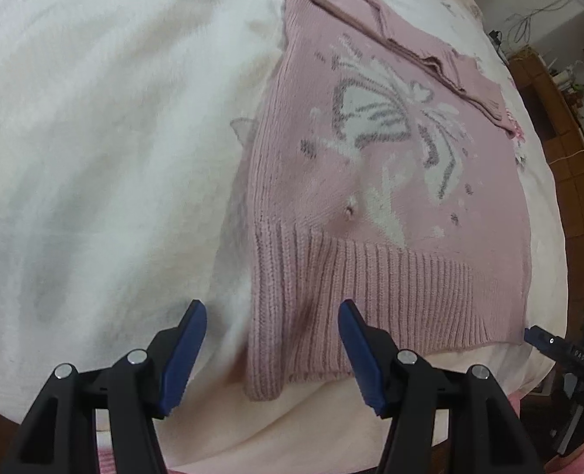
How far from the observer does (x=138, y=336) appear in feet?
0.314

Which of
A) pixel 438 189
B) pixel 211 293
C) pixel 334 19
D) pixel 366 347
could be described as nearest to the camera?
pixel 366 347

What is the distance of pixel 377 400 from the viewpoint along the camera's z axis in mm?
67

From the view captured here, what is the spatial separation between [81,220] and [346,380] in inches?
6.48

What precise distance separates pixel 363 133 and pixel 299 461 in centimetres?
22.1

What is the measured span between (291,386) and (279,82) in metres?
0.180

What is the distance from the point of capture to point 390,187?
0.574 feet

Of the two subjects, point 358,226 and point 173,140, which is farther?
point 358,226

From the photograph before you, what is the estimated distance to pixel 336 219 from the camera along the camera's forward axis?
14.7 cm

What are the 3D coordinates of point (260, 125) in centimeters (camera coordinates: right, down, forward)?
(-1.7, -6.1, 13.7)

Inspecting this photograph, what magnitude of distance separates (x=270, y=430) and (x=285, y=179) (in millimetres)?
136

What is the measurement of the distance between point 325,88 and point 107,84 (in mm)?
144

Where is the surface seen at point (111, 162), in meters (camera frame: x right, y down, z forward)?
(-0.084, -0.036, 0.102)

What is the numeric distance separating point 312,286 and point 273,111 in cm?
10.0

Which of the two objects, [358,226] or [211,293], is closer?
[211,293]

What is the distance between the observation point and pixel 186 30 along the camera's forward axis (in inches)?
5.27

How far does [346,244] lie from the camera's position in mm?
148

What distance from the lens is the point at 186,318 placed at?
0.303ft

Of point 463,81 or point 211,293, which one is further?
point 463,81

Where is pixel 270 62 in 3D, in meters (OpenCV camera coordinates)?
(-0.012, -0.120, 0.154)

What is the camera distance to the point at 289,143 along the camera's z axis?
0.142 m

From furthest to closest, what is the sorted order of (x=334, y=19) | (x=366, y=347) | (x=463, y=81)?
(x=463, y=81) → (x=334, y=19) → (x=366, y=347)

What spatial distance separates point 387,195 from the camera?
172 millimetres
